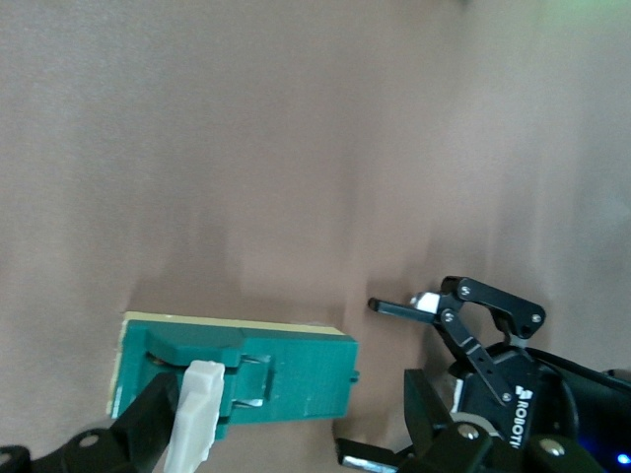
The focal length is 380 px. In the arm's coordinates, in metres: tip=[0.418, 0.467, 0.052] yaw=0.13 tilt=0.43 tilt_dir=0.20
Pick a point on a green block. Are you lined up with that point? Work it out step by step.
Green block: at (287, 378)
Spot straight below the gripper: (276, 359)
Gap right in the image ≈ 0.006 m
Gap up in the image ≈ -0.011 m
Image right, in the arm's axes = (cos(yaw), sin(yaw)) = (cos(0.13), sin(0.13)) = (0.992, 0.130)
Image up, in the arm's axes = (-sin(yaw), cos(yaw)) = (-0.130, 0.992)
Move = gap right * image right + gap up * image up = 0.006 * (0.992, 0.130) + (-0.011) * (-0.130, 0.992) = (0.007, -0.010) m
New position = tip + move = (0.418, 0.467) + (0.007, -0.010) = (0.425, 0.457) m
Length of the move = sqrt(0.007^2 + (-0.010)^2) = 0.012 m
Lined up (within 0.02 m)? 0.012 < 0.02, so yes
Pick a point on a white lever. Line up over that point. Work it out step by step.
White lever: at (194, 415)
Spot straight below the gripper: (276, 359)
Gap right in the image ≈ -0.043 m
Gap up in the image ≈ 0.004 m
Image right, in the arm's axes = (cos(yaw), sin(yaw)) = (cos(0.13), sin(0.13)) = (0.992, 0.130)
Image up, in the arm's axes = (-sin(yaw), cos(yaw)) = (-0.130, 0.992)
Move = gap right * image right + gap up * image up = -0.043 * (0.992, 0.130) + 0.004 * (-0.130, 0.992) = (-0.043, -0.002) m
New position = tip + move = (0.418, 0.467) + (-0.043, -0.002) = (0.375, 0.465) m
Length of the move = sqrt((-0.043)^2 + (-0.002)^2) = 0.043 m
Lined up before the move (within 0.02 m)? 0.043 >= 0.02, so no
